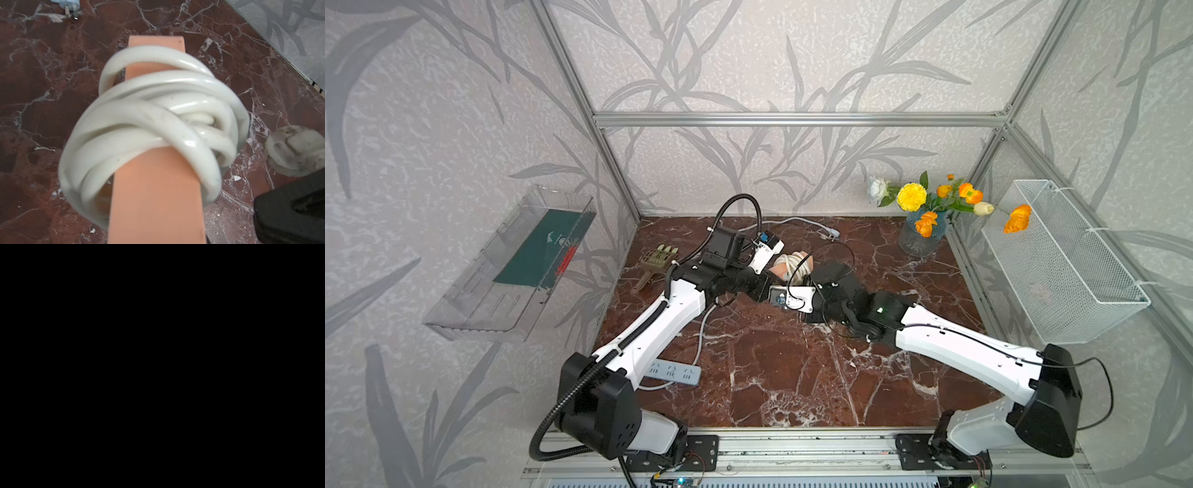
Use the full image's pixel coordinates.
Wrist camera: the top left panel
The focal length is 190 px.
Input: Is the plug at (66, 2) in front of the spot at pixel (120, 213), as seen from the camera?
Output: No.
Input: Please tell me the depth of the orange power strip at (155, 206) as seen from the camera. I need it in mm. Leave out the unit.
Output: 59
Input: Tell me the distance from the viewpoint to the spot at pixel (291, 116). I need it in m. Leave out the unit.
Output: 0.480
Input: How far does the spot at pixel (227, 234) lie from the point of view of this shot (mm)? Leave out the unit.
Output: 316
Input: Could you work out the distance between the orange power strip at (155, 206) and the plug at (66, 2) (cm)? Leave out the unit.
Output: 41.7
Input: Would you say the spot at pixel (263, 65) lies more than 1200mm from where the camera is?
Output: No.
